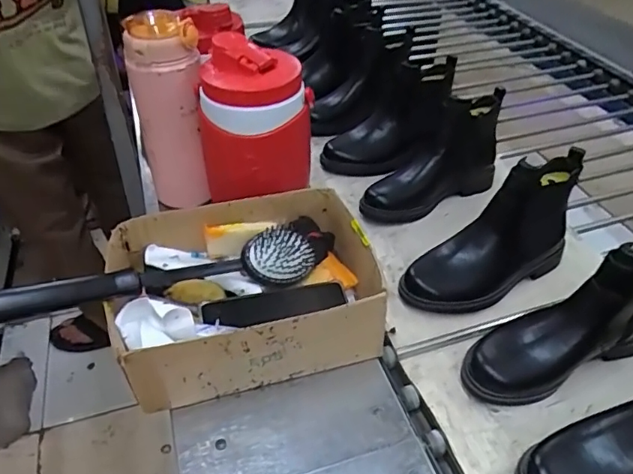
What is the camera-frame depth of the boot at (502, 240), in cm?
67.9
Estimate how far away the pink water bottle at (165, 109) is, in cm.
73.2
